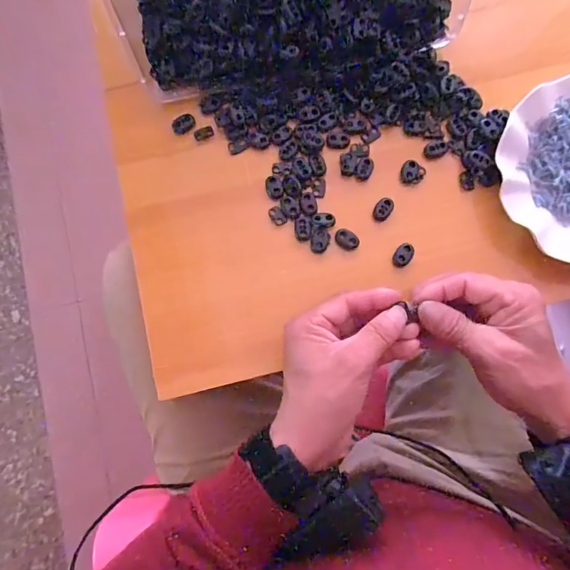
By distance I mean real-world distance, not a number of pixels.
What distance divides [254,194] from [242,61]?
0.119 meters

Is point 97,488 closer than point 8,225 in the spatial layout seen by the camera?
Yes

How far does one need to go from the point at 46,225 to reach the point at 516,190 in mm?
900

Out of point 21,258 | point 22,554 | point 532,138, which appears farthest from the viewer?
point 21,258

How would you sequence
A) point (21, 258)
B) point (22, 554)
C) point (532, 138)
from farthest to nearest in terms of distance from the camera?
point (21, 258) → point (22, 554) → point (532, 138)

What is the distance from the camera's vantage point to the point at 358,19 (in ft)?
1.199

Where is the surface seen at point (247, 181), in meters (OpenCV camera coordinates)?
(-0.035, -0.096, 0.381)

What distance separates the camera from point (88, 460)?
836 mm

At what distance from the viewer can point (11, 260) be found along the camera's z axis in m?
0.900

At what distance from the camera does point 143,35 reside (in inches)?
14.40

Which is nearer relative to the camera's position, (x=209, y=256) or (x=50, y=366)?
(x=209, y=256)

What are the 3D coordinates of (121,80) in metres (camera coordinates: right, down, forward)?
(-0.147, -0.185, 0.372)

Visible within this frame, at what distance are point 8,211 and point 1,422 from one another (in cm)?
45.6

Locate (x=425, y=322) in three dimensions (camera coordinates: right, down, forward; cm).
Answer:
(10.5, 2.8, 30.7)

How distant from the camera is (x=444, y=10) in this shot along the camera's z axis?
1.229 feet

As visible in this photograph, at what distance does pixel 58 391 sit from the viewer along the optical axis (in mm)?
840

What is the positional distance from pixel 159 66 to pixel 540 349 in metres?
0.389

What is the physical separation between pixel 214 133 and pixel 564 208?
323mm

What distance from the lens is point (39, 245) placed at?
89.6cm

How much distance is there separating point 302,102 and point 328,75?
33mm

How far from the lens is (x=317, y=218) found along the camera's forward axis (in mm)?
368

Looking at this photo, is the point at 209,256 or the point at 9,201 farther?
the point at 9,201

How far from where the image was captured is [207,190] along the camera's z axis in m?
0.381
